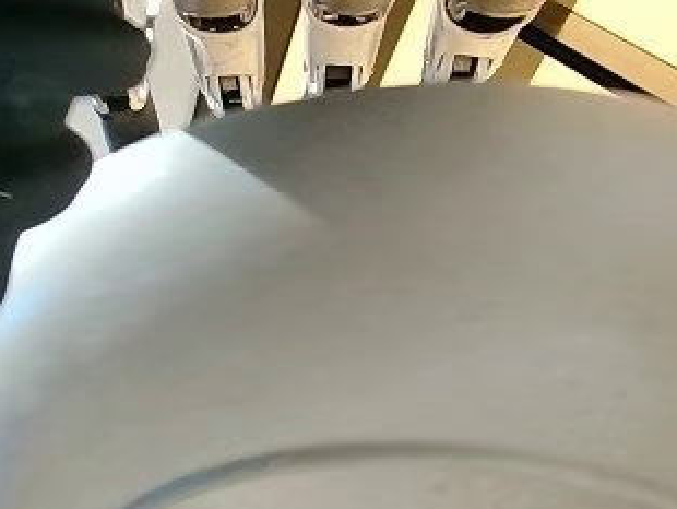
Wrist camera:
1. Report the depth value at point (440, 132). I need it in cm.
9 centimeters
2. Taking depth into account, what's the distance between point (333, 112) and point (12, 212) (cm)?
5 centimeters
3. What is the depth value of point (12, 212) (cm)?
6 centimeters
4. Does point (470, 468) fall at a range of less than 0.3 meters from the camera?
yep
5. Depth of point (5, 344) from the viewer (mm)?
91 millimeters
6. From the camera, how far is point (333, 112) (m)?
0.09 meters
